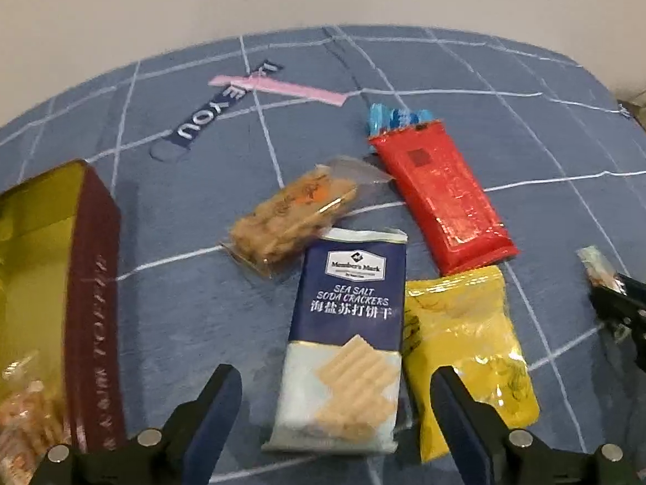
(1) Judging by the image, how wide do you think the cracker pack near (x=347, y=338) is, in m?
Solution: Approximately 0.05 m
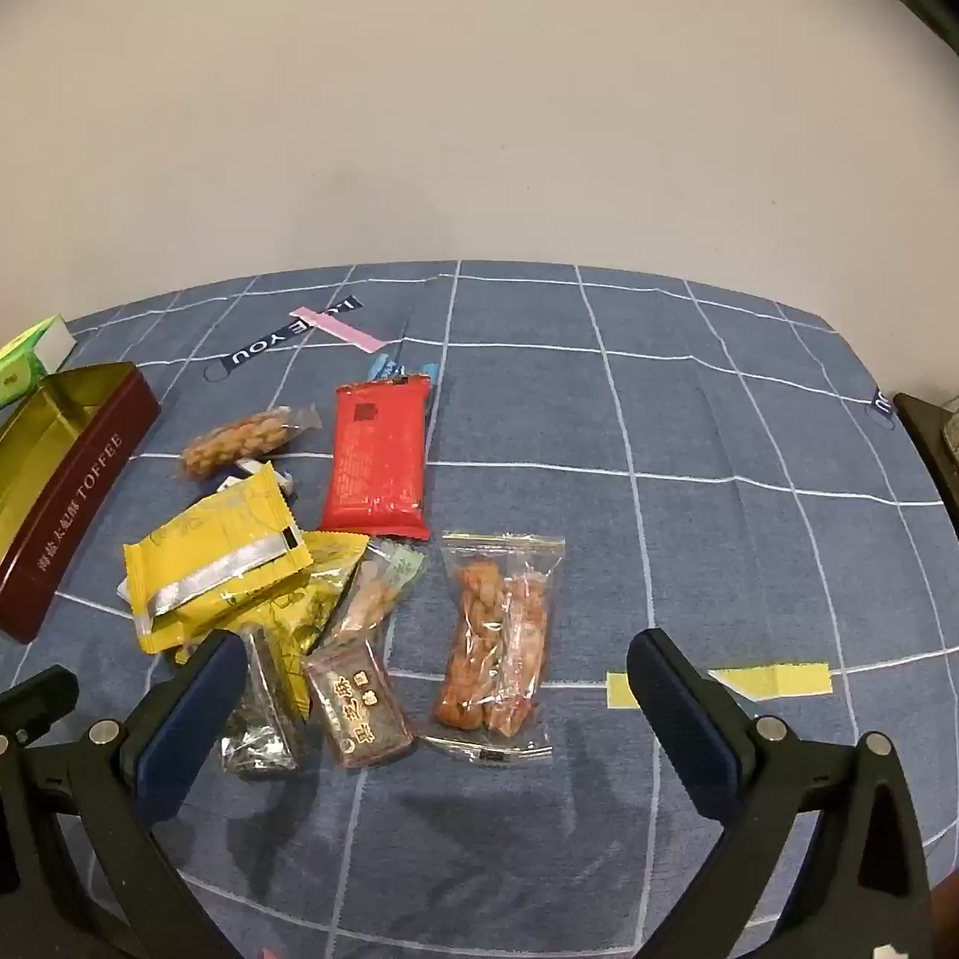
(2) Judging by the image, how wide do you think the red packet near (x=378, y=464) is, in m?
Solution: Approximately 0.05 m
